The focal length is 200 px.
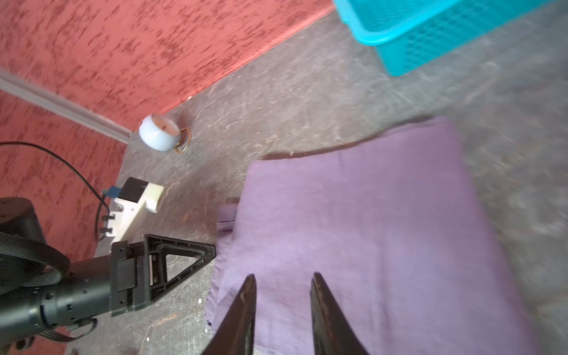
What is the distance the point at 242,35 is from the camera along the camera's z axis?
47.7 cm

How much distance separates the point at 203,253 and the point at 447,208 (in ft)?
0.94

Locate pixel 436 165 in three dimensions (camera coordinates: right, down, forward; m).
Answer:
(0.183, -0.008, 0.235)

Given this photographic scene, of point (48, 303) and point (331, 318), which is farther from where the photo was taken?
point (48, 303)

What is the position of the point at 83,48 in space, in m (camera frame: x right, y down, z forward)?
(-0.483, -0.284, 0.487)

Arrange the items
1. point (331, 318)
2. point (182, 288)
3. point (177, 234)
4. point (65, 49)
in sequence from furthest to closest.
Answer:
point (65, 49), point (177, 234), point (182, 288), point (331, 318)

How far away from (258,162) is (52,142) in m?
0.69

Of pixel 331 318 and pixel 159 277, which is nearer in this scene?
pixel 331 318

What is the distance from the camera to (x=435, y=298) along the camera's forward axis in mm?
196

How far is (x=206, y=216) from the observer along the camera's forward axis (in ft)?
1.32

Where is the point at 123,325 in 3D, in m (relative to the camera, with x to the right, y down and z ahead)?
(-0.333, 0.303, 0.422)

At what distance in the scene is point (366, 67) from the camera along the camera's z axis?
32.9 cm

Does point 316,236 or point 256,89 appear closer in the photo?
point 316,236

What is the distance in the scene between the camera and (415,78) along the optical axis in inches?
11.09

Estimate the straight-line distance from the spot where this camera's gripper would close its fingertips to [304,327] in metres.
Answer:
0.20

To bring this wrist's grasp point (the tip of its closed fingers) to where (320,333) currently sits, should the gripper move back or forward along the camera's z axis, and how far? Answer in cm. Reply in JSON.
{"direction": "back", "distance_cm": 2.2}

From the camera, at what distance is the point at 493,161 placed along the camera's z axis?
0.696 ft

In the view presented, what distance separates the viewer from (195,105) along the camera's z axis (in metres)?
0.57

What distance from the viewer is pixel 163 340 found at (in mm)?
355

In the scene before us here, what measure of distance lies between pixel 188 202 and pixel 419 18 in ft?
1.54

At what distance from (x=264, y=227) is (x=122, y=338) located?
39.6 cm

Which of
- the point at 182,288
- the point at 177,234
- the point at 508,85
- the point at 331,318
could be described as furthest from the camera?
the point at 177,234

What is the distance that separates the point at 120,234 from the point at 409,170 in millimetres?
360

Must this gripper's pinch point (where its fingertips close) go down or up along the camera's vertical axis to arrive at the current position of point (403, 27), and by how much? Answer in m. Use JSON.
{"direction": "up", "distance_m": 0.184}

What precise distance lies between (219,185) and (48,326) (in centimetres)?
26.7

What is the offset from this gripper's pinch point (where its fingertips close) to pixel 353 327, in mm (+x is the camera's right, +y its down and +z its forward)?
(80, 107, 122)

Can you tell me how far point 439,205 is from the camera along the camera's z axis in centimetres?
22.1
